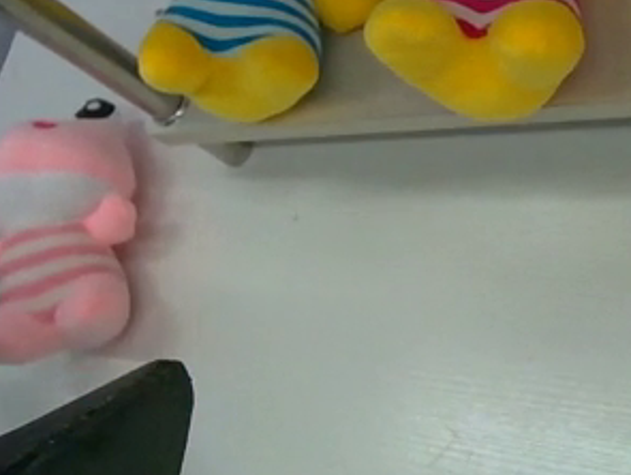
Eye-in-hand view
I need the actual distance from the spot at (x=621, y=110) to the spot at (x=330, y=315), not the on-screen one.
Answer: about 21.2cm
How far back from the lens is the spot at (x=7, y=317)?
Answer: about 56.3cm
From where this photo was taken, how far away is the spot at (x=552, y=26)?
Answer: about 33.2cm
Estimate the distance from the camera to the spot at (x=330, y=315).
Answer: about 50.5cm
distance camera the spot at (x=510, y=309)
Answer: about 43.8cm
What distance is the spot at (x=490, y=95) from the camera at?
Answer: about 36.7cm
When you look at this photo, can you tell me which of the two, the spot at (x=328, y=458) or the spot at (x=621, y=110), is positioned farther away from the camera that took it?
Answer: the spot at (x=328, y=458)
